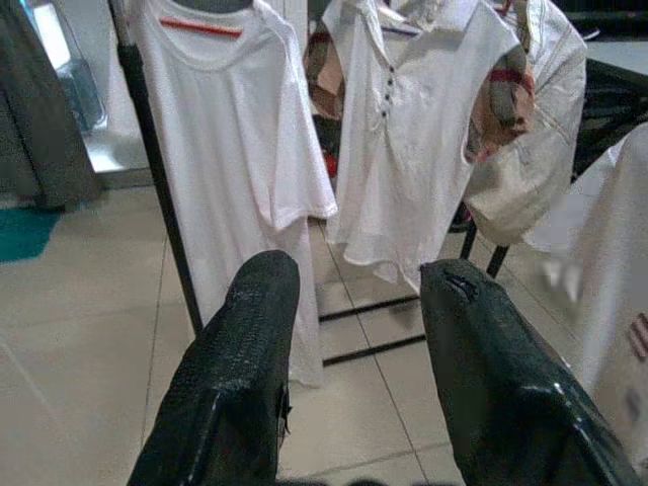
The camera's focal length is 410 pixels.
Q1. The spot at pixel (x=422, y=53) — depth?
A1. Around 693mm

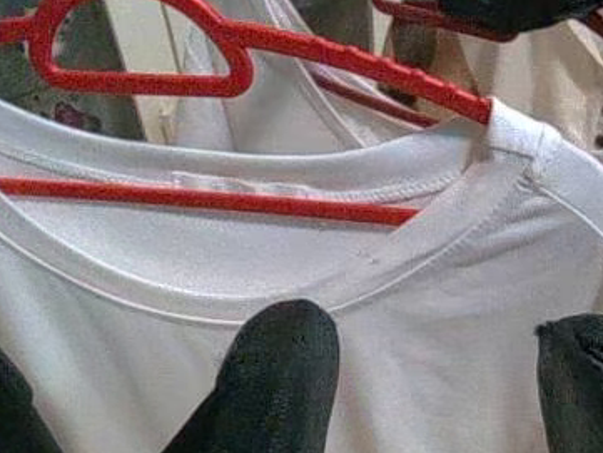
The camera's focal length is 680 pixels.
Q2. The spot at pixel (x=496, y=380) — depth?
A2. Around 288mm

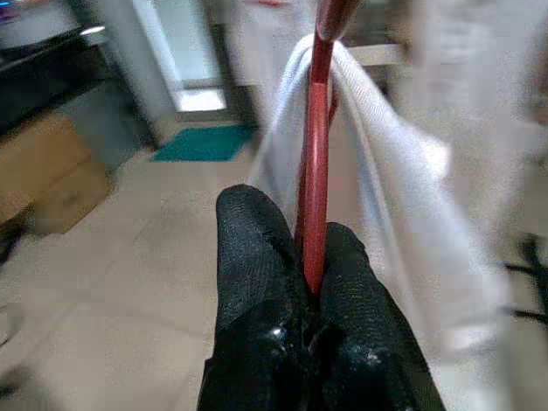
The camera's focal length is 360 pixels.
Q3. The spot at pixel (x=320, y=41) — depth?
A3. Around 79mm

